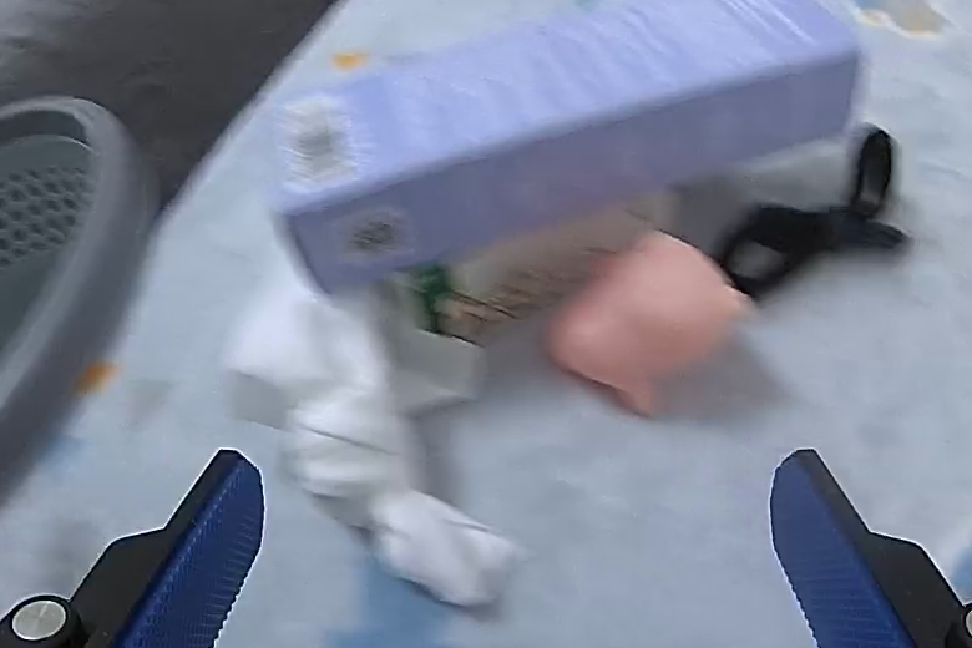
**After a horizontal flip of the picture, which one should I tell a viewer is the leftmost, the pink pig toy or the knotted white tissue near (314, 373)?**
the pink pig toy

**If the knotted white tissue started tipping sideways toward the pink pig toy, which side of the knotted white tissue, right or left as the camera sees it, would need a brace?**
right

